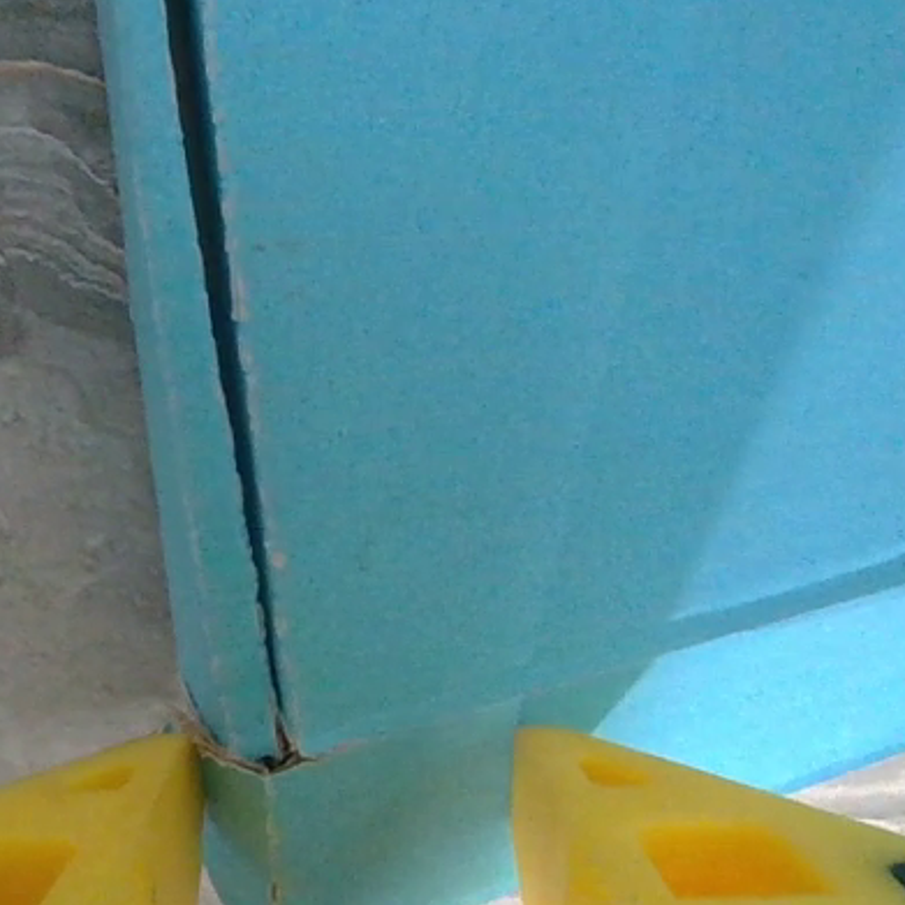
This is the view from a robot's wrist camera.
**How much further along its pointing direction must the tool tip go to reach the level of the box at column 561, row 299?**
2.1 centimetres

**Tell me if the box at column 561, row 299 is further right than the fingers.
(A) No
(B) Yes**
(B) Yes

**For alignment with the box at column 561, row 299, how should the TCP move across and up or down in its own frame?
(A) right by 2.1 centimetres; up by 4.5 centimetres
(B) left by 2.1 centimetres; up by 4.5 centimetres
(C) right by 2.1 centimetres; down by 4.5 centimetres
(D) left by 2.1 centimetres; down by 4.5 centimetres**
(A) right by 2.1 centimetres; up by 4.5 centimetres

